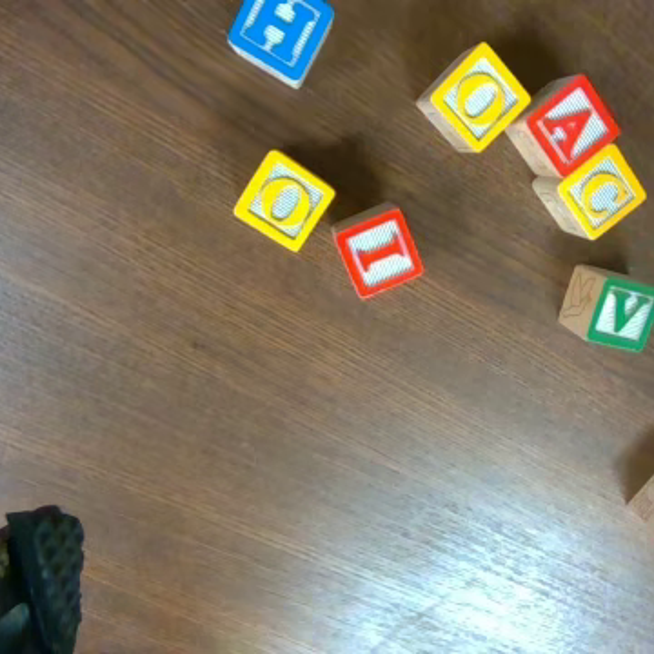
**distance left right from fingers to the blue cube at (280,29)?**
left: 33 millimeters

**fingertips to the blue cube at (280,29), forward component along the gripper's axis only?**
172 millimeters

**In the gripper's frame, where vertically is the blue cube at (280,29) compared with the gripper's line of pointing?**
up: 76 millimeters

